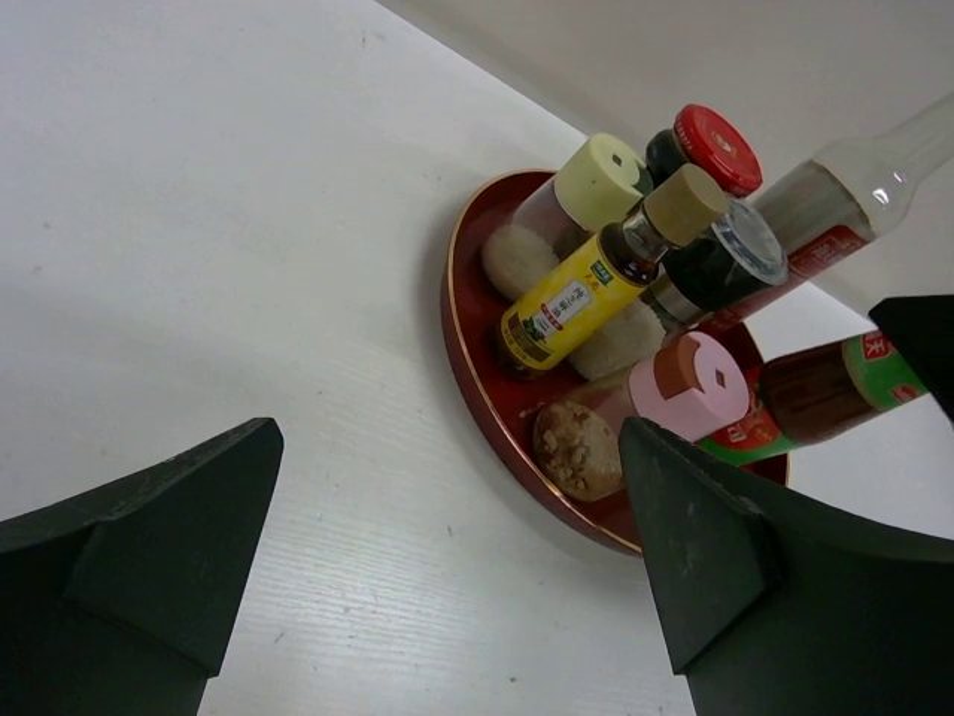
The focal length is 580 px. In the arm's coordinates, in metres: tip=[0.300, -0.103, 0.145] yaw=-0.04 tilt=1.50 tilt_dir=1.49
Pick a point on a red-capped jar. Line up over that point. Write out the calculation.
Red-capped jar: pixel (704, 140)
Spot straight below the gripper: (290, 560)
Offset right in the image: about 0.152 m
Offset up in the image: about 0.221 m
Image right, in the arm's axes = (cos(yaw), sin(yaw)) = (cos(-0.04), sin(-0.04)) = (0.999, -0.040)
Image up, in the arm's axes = (-sin(yaw), cos(yaw)) = (0.040, 0.999)
Move = offset right * image right + offset up * image up = 0.152 * (0.999, -0.040) + 0.221 * (0.040, 0.999) = (0.161, 0.215) m
Target = tip + move = (0.300, -0.103) + (0.161, 0.215) = (0.461, 0.112) m
Distance to move = sqrt(0.161^2 + 0.215^2) = 0.269 m
Lined up before the move (within 0.02 m)? 0.269 >= 0.02, so no
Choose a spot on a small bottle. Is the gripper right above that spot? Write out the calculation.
Small bottle: pixel (611, 269)
Spot straight below the gripper: (290, 560)
Offset right in the image: about 0.100 m
Offset up in the image: about 0.126 m
Image right, in the arm's axes = (cos(yaw), sin(yaw)) = (cos(-0.04), sin(-0.04)) = (0.999, -0.040)
Image up, in the arm's axes = (-sin(yaw), cos(yaw)) = (0.040, 0.999)
Move = offset right * image right + offset up * image up = 0.100 * (0.999, -0.040) + 0.126 * (0.040, 0.999) = (0.105, 0.122) m
Target = tip + move = (0.300, -0.103) + (0.105, 0.122) = (0.405, 0.019) m
Distance to move = sqrt(0.105^2 + 0.122^2) = 0.161 m
Lined up (within 0.02 m)? 0.161 >= 0.02, so no
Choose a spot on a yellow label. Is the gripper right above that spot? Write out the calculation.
Yellow label: pixel (585, 291)
Spot straight below the gripper: (290, 560)
Offset right in the image: about 0.099 m
Offset up in the image: about 0.126 m
Image right, in the arm's axes = (cos(yaw), sin(yaw)) = (cos(-0.04), sin(-0.04)) = (0.999, -0.040)
Image up, in the arm's axes = (-sin(yaw), cos(yaw)) = (0.040, 0.999)
Move = offset right * image right + offset up * image up = 0.099 * (0.999, -0.040) + 0.126 * (0.040, 0.999) = (0.104, 0.122) m
Target = tip + move = (0.300, -0.103) + (0.104, 0.122) = (0.404, 0.019) m
Distance to move = sqrt(0.104^2 + 0.122^2) = 0.160 m
Lined up (within 0.02 m)? 0.160 >= 0.02, so no
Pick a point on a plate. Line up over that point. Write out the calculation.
Plate: pixel (498, 197)
Spot straight below the gripper: (290, 560)
Offset right in the image: about 0.096 m
Offset up in the image: about 0.263 m
Image right, in the arm's axes = (cos(yaw), sin(yaw)) = (cos(-0.04), sin(-0.04)) = (0.999, -0.040)
Image up, in the arm's axes = (-sin(yaw), cos(yaw)) = (0.040, 0.999)
Move = offset right * image right + offset up * image up = 0.096 * (0.999, -0.040) + 0.263 * (0.040, 0.999) = (0.106, 0.259) m
Target = tip + move = (0.300, -0.103) + (0.106, 0.259) = (0.406, 0.156) m
Distance to move = sqrt(0.106^2 + 0.259^2) = 0.280 m
Lined up before the move (within 0.02 m)? 0.280 >= 0.02, so no
